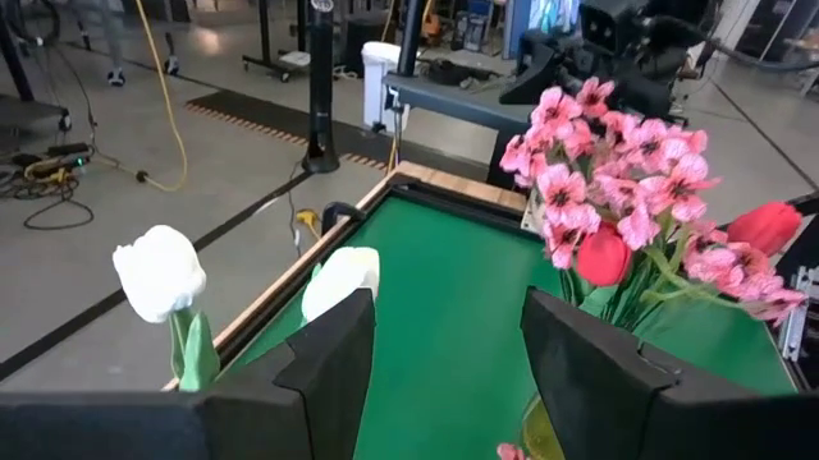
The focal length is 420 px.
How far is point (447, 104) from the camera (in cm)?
107.2
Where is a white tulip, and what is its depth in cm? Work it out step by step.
Pixel: (160, 272)
Edges: (140, 238), (181, 308)
Size in the image = sqrt((181 - 140)**2 + (308 - 238)**2) = 81 px
Physical size ~ 3.9 cm
Depth = focal length * physical size / size in the image = 420 * 3.9 / 81 = 20.2 cm
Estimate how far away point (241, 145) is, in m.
2.810
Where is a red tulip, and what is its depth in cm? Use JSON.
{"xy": [765, 228], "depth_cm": 30.1}
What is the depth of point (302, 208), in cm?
229.3
